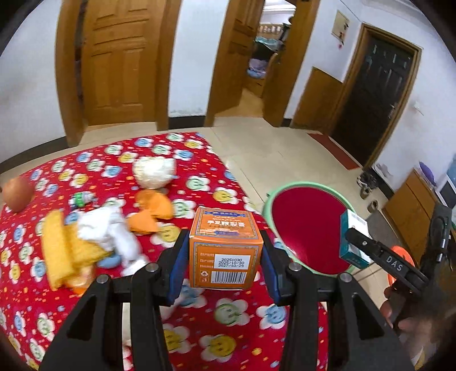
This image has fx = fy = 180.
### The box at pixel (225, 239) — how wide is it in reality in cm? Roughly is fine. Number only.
4

